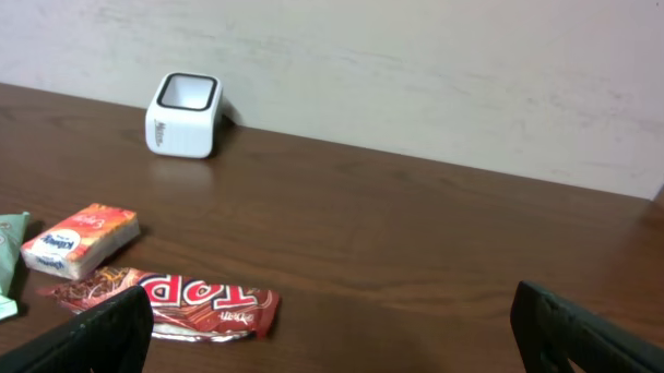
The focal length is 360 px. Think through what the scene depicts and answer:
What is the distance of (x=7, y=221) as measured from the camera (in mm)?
296

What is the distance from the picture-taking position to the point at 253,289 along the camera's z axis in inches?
11.14

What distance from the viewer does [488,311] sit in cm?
32.9

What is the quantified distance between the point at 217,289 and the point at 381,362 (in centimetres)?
13.7

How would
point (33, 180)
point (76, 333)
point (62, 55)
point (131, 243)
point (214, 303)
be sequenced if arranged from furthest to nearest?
point (62, 55), point (33, 180), point (131, 243), point (214, 303), point (76, 333)

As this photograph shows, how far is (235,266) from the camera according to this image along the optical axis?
1.073ft

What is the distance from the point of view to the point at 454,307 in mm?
326

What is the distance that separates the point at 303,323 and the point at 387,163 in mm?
337

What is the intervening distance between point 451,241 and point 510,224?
0.369ft

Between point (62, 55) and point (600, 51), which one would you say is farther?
point (62, 55)

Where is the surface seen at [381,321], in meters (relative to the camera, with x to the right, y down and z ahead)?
(0.042, 0.114, 0.300)

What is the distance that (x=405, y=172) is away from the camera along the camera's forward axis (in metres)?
0.551

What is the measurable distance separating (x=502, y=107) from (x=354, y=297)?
0.417 m

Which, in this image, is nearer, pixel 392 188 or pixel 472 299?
pixel 472 299

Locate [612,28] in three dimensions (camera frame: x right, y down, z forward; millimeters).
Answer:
(396, -223, 502)

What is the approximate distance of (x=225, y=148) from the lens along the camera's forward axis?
52.7 cm

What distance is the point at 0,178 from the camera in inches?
15.02

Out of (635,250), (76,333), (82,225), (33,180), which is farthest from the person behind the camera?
(635,250)

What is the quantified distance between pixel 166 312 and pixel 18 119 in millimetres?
456

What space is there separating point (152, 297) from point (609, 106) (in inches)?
26.34

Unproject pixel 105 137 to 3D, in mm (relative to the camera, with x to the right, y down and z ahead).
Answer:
(-321, -69, 495)

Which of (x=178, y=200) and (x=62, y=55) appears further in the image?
(x=62, y=55)

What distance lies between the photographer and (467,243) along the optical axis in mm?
414
